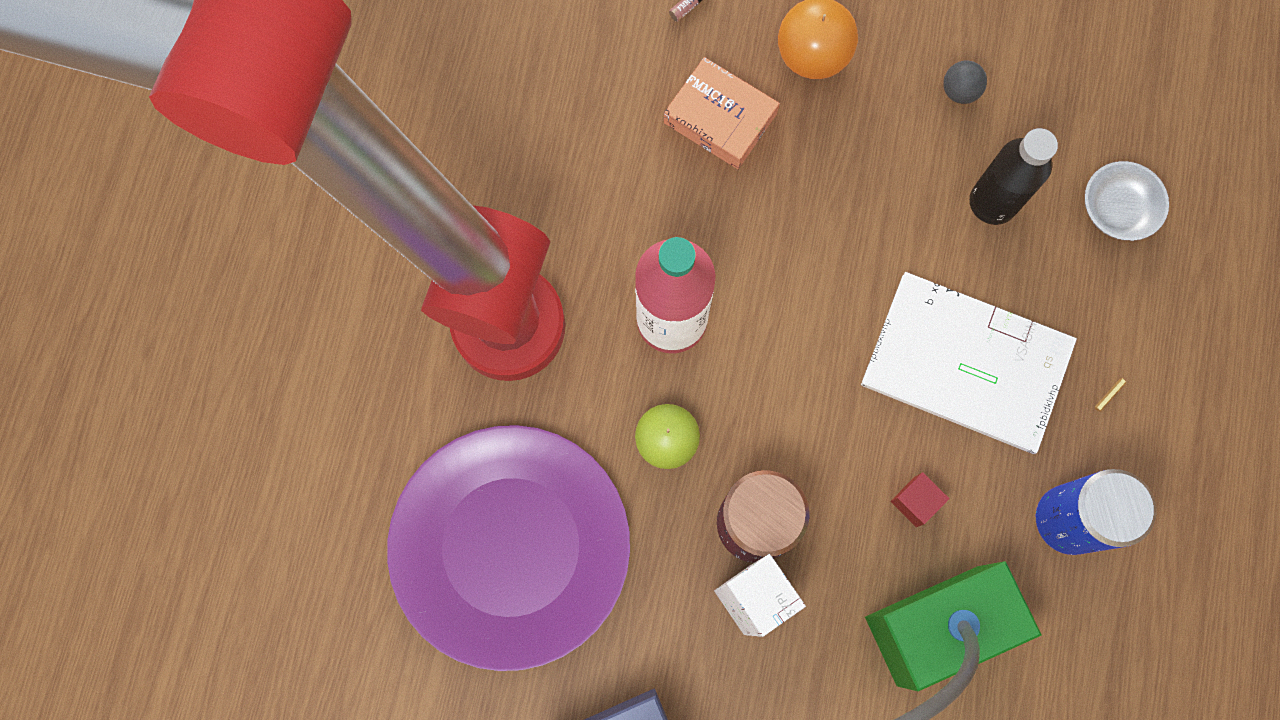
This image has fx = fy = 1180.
Prompt: From the camera's point of view, is the box at [721, 112] more than 70 cm away? Reply YES or NO.
Response: YES

Prompt: What is the depth value of the ball at [965, 82]? Tell me briefly.
Response: Estimated at 117.4 cm.

Prompt: Tell me how far it is between the book at [969, 363] and the box at [721, 112]. Tell me briefly.
Response: About 34.8 cm apart.

Prompt: the depth at pixel [463, 337]? Tell me briefly.
Response: About 112.5 cm.

Prompt: Guess how far pixel [1070, 621] is from the lens. Tell me briefly.
Response: Somewhere near 109.7 cm.

Prompt: Camera distance of the block at [919, 500]? Tell me briefly.
Response: It's about 108.9 cm away.

Prompt: How far from the camera would you say the book at [969, 363] is? Tell me briefly.
Response: Roughly 114.0 cm.

